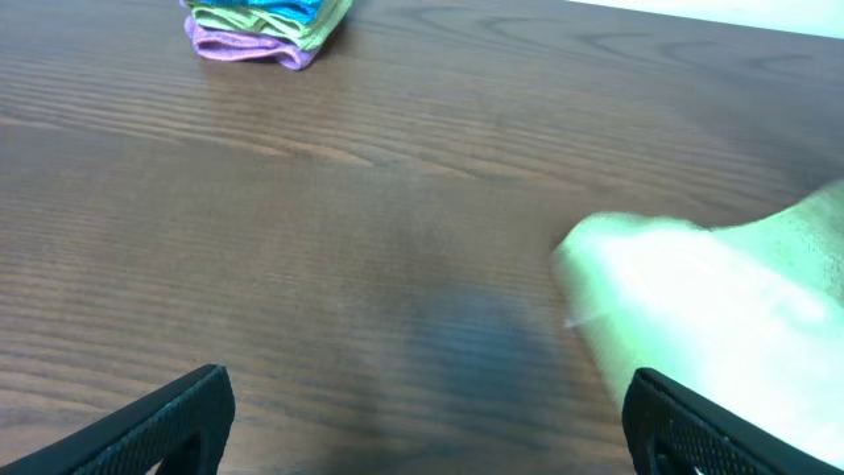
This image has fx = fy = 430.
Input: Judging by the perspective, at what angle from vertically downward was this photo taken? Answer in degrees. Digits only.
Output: 39
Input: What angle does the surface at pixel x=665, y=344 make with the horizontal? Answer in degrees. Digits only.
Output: 1
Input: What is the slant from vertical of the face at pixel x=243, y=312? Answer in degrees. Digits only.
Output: 90
